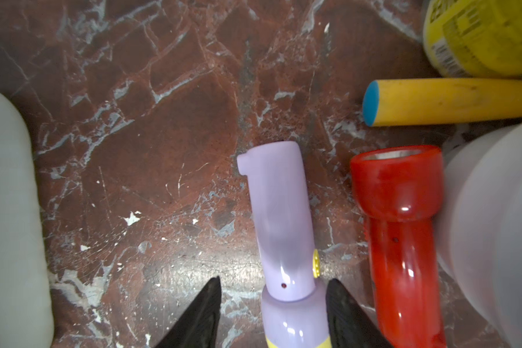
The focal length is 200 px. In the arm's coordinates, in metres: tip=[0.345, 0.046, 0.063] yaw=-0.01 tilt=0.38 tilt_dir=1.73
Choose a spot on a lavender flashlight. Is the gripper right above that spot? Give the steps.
Lavender flashlight: pixel (283, 216)
Where the gripper would land: (275, 262)
Gap right in the image ≈ 0.004 m
Gap up in the image ≈ 0.026 m
Image right, in the arm's axes = (cos(yaw), sin(yaw)) = (cos(-0.01), sin(-0.01)) = (1.000, -0.010)
Image up, in the arm's axes = (-sin(yaw), cos(yaw)) = (0.010, 1.000)
Move = gap right × image right + gap up × image up = 0.004 × (1.000, -0.010) + 0.026 × (0.010, 1.000) = (0.004, 0.026) m
New position = tip + move = (0.345, 0.046) + (0.004, 0.026) = (0.349, 0.072) m
Distance to move = √(0.004² + 0.026²) = 0.026 m
Lined up (within 0.02 m)? 0.026 ≥ 0.02, so no
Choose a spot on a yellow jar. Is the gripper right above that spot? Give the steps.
Yellow jar: pixel (493, 36)
Where the gripper would land: (275, 262)
Gap right in the image ≈ 0.104 m
Gap up in the image ≈ 0.113 m
Image right, in the arm's axes = (cos(yaw), sin(yaw)) = (cos(-0.01), sin(-0.01)) = (1.000, -0.010)
Image up, in the arm's axes = (-sin(yaw), cos(yaw)) = (0.010, 1.000)
Move = gap right × image right + gap up × image up = 0.104 × (1.000, -0.010) + 0.113 × (0.010, 1.000) = (0.105, 0.112) m
New position = tip + move = (0.345, 0.046) + (0.105, 0.112) = (0.450, 0.158) m
Distance to move = √(0.105² + 0.112²) = 0.154 m
Lined up (within 0.02 m)? 0.154 ≥ 0.02, so no
